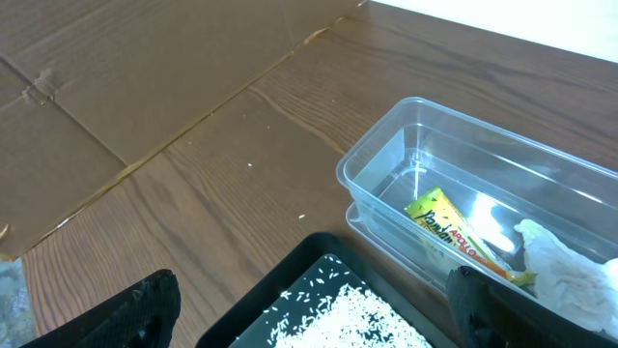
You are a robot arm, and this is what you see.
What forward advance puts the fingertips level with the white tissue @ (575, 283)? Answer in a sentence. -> Only counting the approach direction, the white tissue @ (575, 283) is forward of the fingertip plane by 12.8 centimetres.
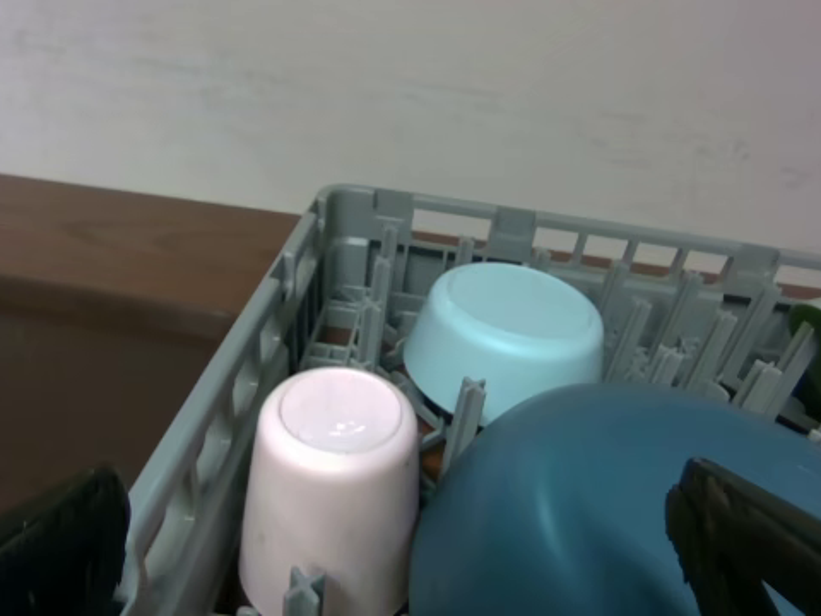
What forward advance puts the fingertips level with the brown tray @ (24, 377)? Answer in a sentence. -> Only counting the approach direction, the brown tray @ (24, 377) is forward of the fingertip plane by 22.0 centimetres.
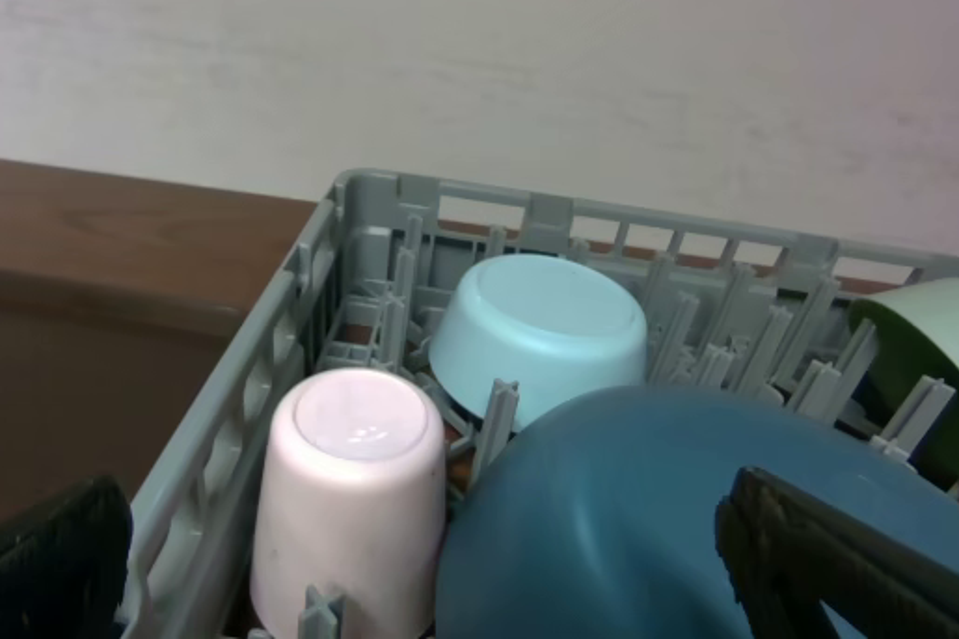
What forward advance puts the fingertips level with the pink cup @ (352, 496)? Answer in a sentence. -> Only counting the approach direction, the pink cup @ (352, 496) is forward of the fingertip plane by 6.7 centimetres.
